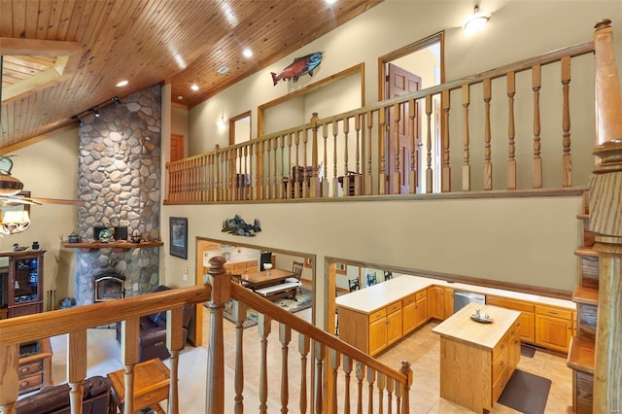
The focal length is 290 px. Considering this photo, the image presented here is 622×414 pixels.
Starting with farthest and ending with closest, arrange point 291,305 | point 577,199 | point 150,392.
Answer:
point 291,305 → point 150,392 → point 577,199

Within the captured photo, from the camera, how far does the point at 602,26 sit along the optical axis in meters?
1.60

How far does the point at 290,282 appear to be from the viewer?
8695 mm

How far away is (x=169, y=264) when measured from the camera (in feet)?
21.6

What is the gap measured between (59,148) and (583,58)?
8999 millimetres

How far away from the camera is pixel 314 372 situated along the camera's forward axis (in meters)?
1.56

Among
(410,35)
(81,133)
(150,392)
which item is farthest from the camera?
(81,133)

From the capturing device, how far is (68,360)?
0.79 meters

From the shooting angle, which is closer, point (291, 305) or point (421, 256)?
point (421, 256)

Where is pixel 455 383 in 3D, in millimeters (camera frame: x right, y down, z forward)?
(2024, 2474, 4105)

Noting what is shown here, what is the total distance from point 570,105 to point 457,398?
12.8 ft

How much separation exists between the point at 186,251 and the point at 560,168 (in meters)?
5.93

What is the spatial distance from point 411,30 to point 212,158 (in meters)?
3.65

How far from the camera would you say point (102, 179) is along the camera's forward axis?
635 centimetres

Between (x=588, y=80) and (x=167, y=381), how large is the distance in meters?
4.85

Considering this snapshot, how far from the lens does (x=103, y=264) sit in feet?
20.4

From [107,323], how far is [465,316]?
5388 mm

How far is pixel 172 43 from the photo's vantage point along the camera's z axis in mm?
4270

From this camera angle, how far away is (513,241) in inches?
80.7

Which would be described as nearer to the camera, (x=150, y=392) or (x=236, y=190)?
(x=150, y=392)

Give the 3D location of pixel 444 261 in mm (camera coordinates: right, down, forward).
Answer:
(1081, 444, 2367)

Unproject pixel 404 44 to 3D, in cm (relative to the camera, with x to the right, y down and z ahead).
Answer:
(128, -222, 399)
